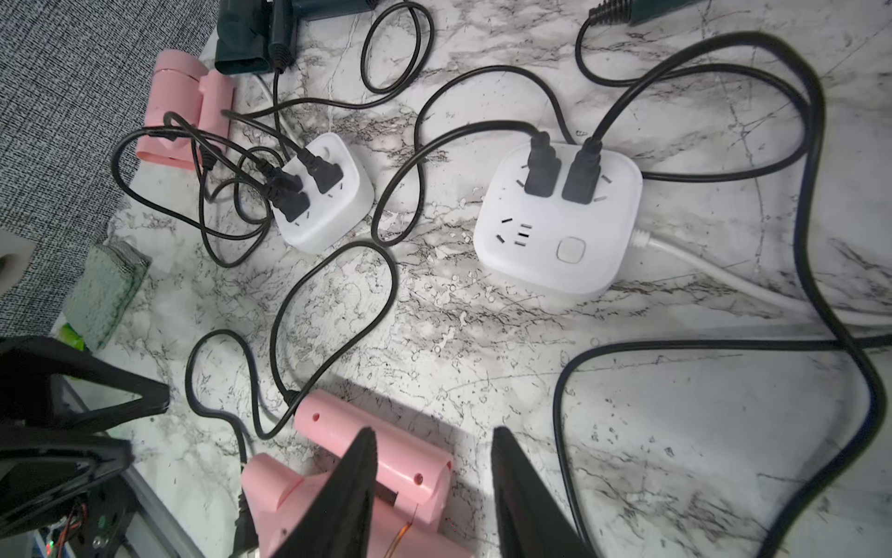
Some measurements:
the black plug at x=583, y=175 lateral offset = right: 0.091m
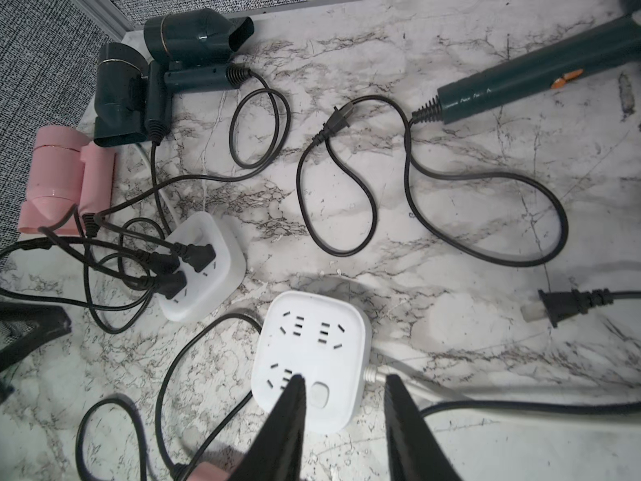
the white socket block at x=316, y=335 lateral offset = left: 0.027m
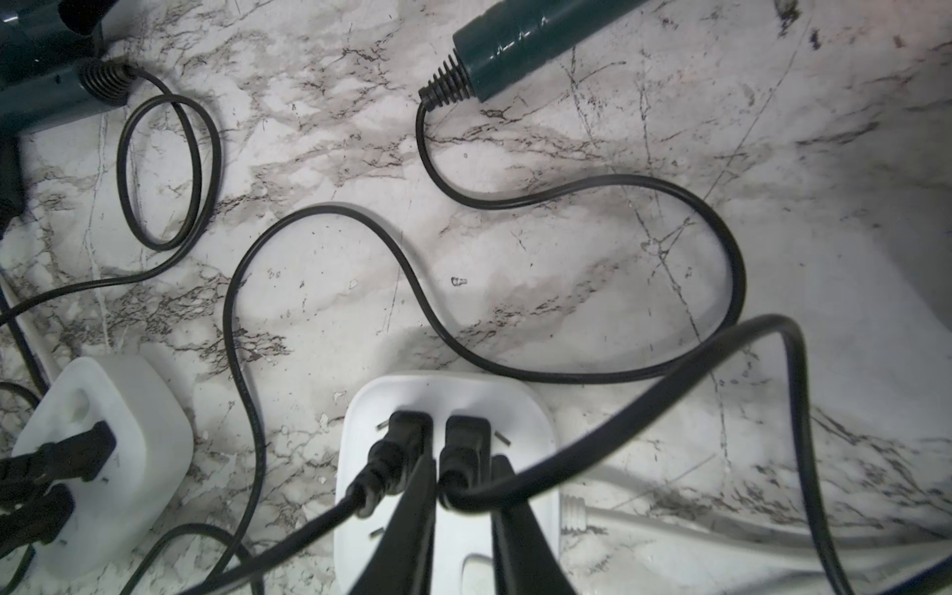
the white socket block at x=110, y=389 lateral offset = left: 0.207m
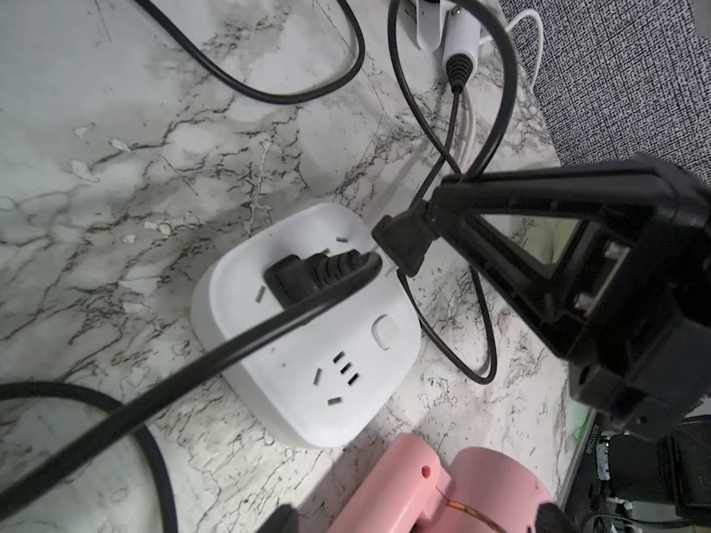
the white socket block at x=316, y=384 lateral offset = left: 0.041m
